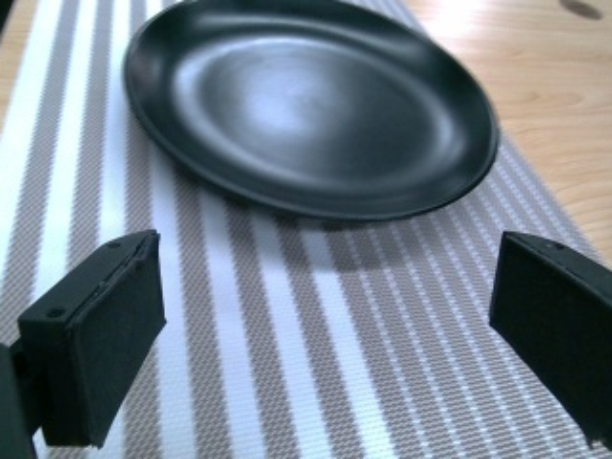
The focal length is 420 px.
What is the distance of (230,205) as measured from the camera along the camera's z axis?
7.90 inches

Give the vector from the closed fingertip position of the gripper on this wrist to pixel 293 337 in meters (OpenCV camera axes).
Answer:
(-0.010, 0.036, 0.053)

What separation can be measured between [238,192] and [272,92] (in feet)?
0.38

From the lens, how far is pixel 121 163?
203 mm

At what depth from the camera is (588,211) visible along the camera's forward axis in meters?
0.25

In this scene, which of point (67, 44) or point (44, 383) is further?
point (67, 44)

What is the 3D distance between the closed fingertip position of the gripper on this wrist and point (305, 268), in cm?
7.4

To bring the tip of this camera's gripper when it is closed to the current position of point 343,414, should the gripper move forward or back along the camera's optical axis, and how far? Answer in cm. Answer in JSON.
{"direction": "forward", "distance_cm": 3.8}

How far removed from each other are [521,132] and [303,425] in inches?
9.81

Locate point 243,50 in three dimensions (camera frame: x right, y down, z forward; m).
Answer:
(-0.042, -0.120, 0.276)

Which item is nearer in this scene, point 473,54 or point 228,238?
point 228,238

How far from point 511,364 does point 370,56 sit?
21.8 cm

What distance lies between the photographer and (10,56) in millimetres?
237

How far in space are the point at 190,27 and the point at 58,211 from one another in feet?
0.48

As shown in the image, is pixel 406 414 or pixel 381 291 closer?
pixel 406 414

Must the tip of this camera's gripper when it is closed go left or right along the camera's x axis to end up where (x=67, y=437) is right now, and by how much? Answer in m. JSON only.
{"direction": "left", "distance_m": 0.043}

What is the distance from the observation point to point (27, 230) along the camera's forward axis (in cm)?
17.1

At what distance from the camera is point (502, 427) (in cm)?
16.1

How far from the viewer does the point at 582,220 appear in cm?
24.7

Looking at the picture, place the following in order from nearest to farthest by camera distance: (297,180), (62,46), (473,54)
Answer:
(297,180) → (62,46) → (473,54)

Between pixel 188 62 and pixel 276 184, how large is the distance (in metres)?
0.10

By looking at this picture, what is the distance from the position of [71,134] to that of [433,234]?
0.19 meters

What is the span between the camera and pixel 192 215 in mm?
193

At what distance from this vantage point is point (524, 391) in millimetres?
173

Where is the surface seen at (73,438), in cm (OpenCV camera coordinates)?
(-3.7, 3.3, 6.4)

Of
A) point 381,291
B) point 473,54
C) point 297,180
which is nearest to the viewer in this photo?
point 381,291

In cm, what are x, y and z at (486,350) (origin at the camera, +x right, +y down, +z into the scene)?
(7.7, 5.2, 18.0)
